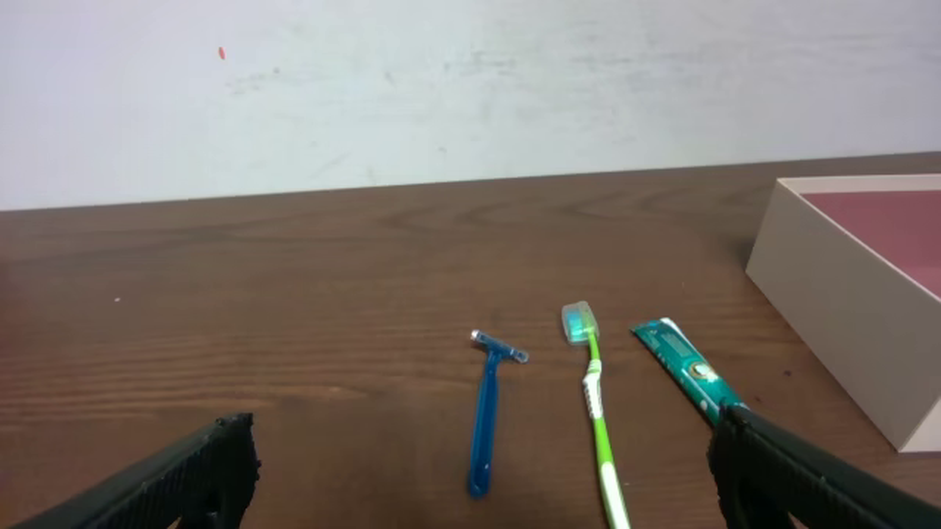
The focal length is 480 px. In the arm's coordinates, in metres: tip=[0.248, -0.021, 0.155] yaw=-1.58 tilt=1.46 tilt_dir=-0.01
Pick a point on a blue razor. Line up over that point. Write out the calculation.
Blue razor: at (502, 351)
Where the gripper would land: below the image
Offset right in the image: about 0.021 m
Offset up in the image: about 0.199 m
Image right, in the arm's axes = (cos(yaw), sin(yaw)) = (cos(-1.58), sin(-1.58)) = (-0.009, -1.000)
Image up, in the arm's axes = (-sin(yaw), cos(yaw)) = (1.000, -0.009)
Move = offset right * image right + offset up * image up = 0.021 * (-0.009, -1.000) + 0.199 * (1.000, -0.009) = (0.199, -0.023) m
Target = tip + move = (0.248, -0.021) + (0.199, -0.023) = (0.447, -0.044) m
Distance to move = sqrt(0.199^2 + (-0.023)^2) = 0.200 m
Lined up before moving (within 0.02 m)? 0.200 >= 0.02, so no
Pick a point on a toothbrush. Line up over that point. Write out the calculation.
Toothbrush: at (580, 324)
Where the gripper would land: below the image
Offset right in the image: about 0.080 m
Offset up in the image: about 0.218 m
Image right, in the arm's axes = (cos(yaw), sin(yaw)) = (cos(-1.58), sin(-1.58)) = (-0.009, -1.000)
Image up, in the arm's axes = (-sin(yaw), cos(yaw)) = (1.000, -0.009)
Move = offset right * image right + offset up * image up = 0.080 * (-0.009, -1.000) + 0.218 * (1.000, -0.009) = (0.217, -0.082) m
Target = tip + move = (0.248, -0.021) + (0.217, -0.082) = (0.465, -0.103) m
Distance to move = sqrt(0.217^2 + (-0.082)^2) = 0.232 m
Lined up before moving (within 0.02 m)? 0.232 >= 0.02, so no
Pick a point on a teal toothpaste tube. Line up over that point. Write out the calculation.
Teal toothpaste tube: at (707, 390)
Where the gripper would land: below the image
Offset right in the image: about 0.147 m
Offset up in the image: about 0.147 m
Image right, in the arm's axes = (cos(yaw), sin(yaw)) = (cos(-1.58), sin(-1.58)) = (-0.009, -1.000)
Image up, in the arm's axes = (-sin(yaw), cos(yaw)) = (1.000, -0.009)
Move = offset right * image right + offset up * image up = 0.147 * (-0.009, -1.000) + 0.147 * (1.000, -0.009) = (0.146, -0.148) m
Target = tip + move = (0.248, -0.021) + (0.146, -0.148) = (0.394, -0.169) m
Distance to move = sqrt(0.146^2 + (-0.148)^2) = 0.208 m
Lined up before moving (within 0.02 m)? 0.208 >= 0.02, so no
